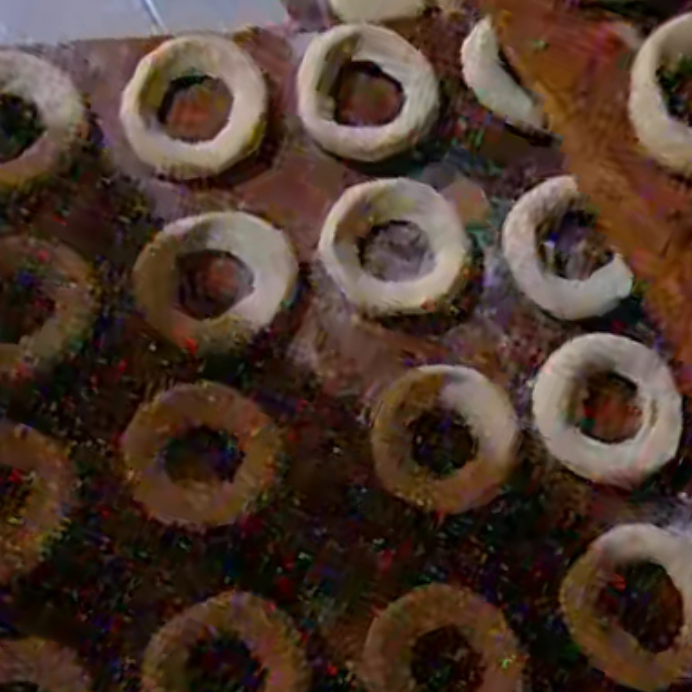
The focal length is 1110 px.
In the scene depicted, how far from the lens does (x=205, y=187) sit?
61.7 centimetres

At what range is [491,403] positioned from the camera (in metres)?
0.589

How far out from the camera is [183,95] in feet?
2.048

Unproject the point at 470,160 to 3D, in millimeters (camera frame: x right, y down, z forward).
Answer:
(69, -102, 630)

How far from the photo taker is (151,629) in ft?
1.771

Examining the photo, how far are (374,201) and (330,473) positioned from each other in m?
0.154

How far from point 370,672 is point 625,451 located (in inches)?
7.02

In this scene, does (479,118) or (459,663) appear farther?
(479,118)

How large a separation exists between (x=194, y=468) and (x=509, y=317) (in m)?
0.189

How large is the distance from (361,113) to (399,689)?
1.028 ft

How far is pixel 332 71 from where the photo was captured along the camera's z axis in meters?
0.634

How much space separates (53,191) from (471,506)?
278 mm

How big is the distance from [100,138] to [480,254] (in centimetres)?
21.7

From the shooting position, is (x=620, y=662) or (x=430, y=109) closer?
(x=620, y=662)

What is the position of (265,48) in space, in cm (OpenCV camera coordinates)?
(-4.5, -16.5, 63.4)

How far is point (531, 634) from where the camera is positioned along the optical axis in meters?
0.555

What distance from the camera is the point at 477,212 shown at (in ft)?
2.052

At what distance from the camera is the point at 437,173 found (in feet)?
2.062

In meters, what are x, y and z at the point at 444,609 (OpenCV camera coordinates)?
(0.050, 0.134, 0.560)

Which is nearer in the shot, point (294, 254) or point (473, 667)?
point (473, 667)

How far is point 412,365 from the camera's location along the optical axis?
596mm
